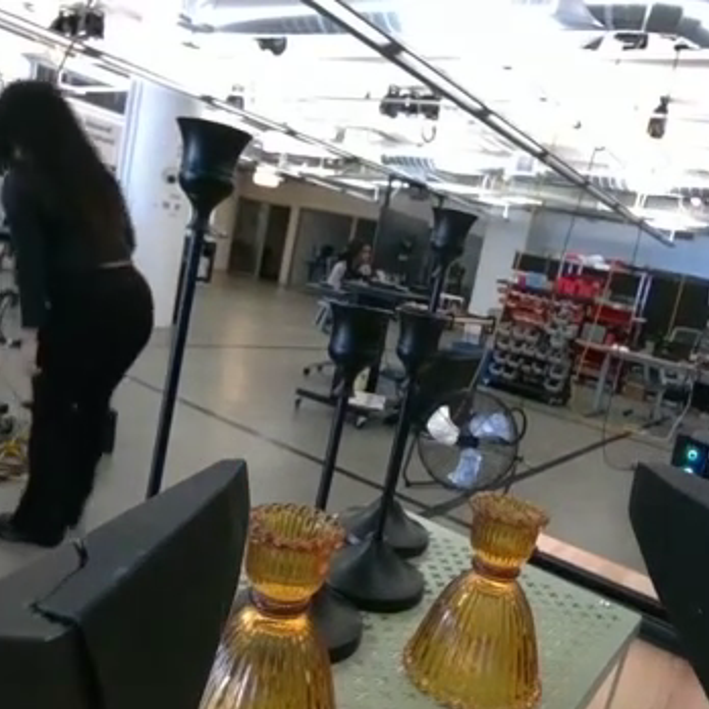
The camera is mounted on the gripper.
Input: Side offset from my fingertips to the black holder near (219, 141)?
Output: left 8.1 centimeters
Input: Is the separation between the mid-table amber holder near (471, 648) and the tool tip below 10 centimeters?
Output: no
Input: Tell me how much farther the gripper must advance to line up with the black holder near (219, 141).
Output: ~19.9 centimeters
Input: wrist cam says up or down from the gripper's centerline for the black holder near (219, 141)?
Output: up
